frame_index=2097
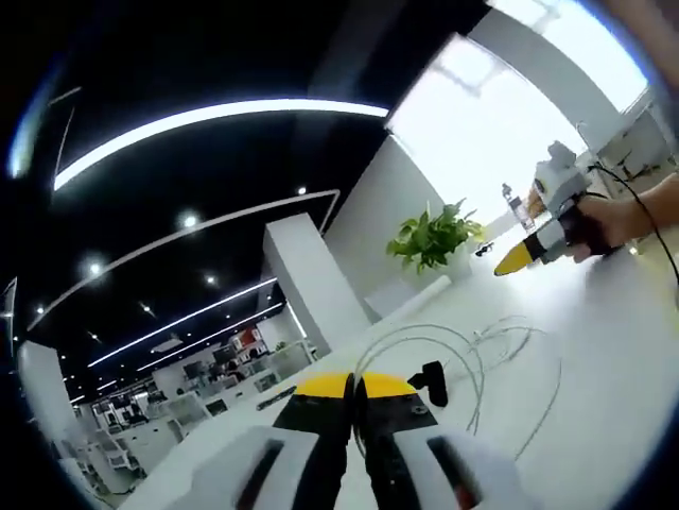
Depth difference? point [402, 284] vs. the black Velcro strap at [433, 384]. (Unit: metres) 1.55 m.
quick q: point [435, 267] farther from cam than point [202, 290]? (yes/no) No.
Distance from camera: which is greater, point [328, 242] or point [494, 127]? Probably point [328, 242].
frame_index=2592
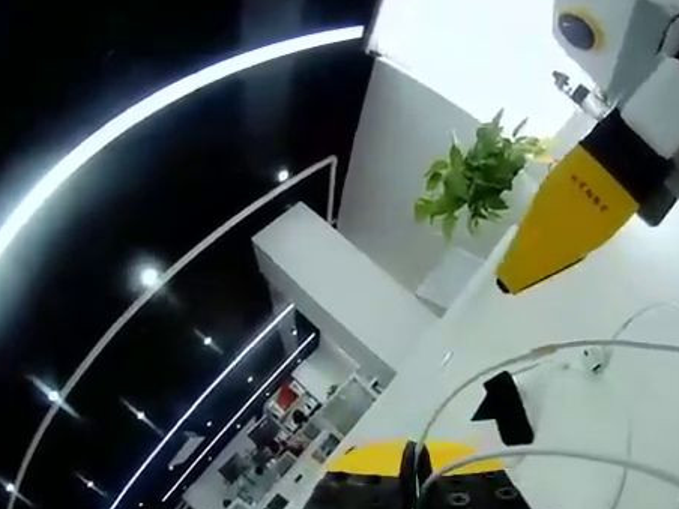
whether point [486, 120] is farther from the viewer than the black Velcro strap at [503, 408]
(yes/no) Yes.
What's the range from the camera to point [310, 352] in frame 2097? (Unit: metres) That's 2.22 m.
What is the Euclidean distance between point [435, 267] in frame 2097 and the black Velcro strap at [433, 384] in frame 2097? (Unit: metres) Around 0.80 m, point to point.
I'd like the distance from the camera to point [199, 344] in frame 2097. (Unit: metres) I'd estimate 4.25 m.
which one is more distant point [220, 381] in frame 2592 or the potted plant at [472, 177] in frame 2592 Point [220, 381] in frame 2592 is more distant.
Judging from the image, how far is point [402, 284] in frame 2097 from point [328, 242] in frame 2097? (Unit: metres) Straight line: 2.71 m.
